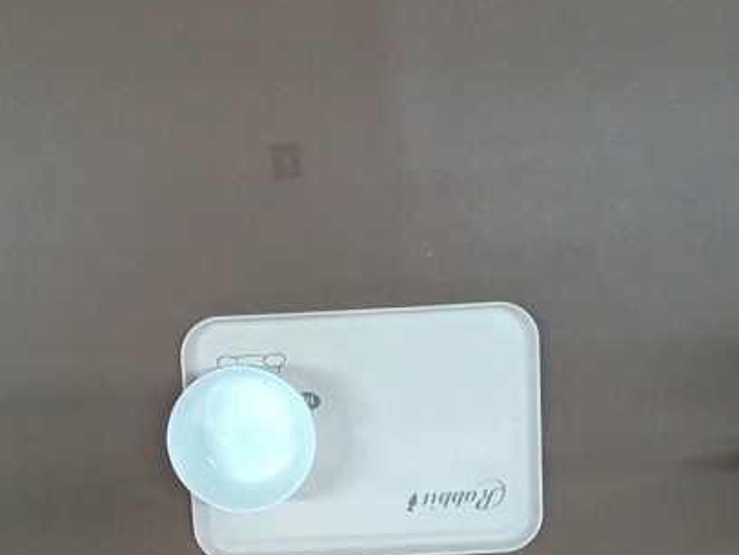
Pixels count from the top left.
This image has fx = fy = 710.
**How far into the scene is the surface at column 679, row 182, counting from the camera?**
24.8 inches

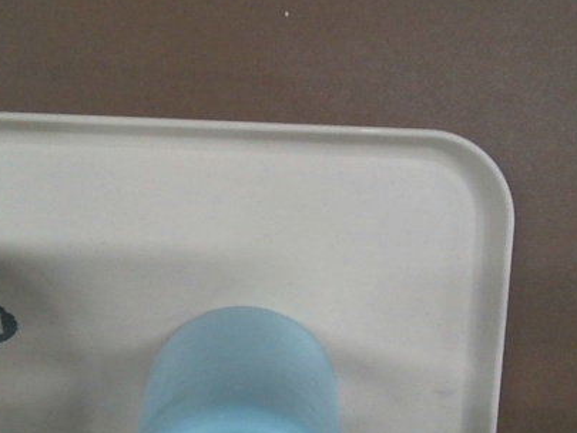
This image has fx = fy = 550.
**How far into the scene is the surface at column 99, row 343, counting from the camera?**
8.2 inches

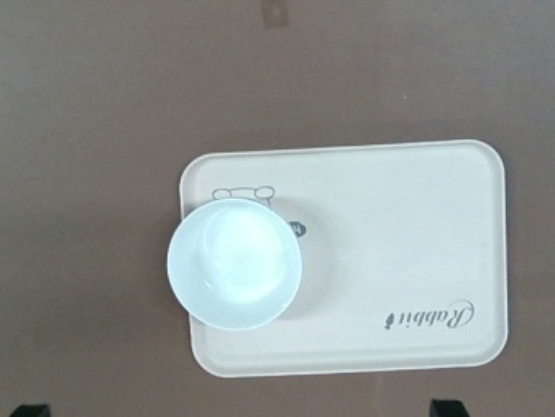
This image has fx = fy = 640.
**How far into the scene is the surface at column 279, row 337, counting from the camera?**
24.9 inches

